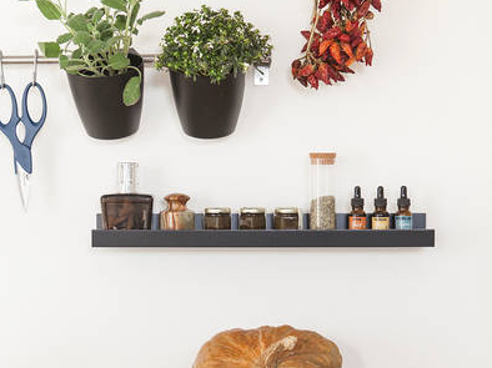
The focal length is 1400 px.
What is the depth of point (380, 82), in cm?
237.3
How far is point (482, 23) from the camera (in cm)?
236.6
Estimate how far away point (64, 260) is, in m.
2.37
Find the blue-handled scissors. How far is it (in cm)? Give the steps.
Position in the image: (14, 126)
Edges: (0, 50), (25, 210)
Size in the image = sqrt((25 - 0)**2 + (210 - 50)**2) = 162 px
Actual size ~ 26.8 cm
Distance = focal length * actual size / size in the image = 1400 * 26.8 / 162 = 231.6 cm
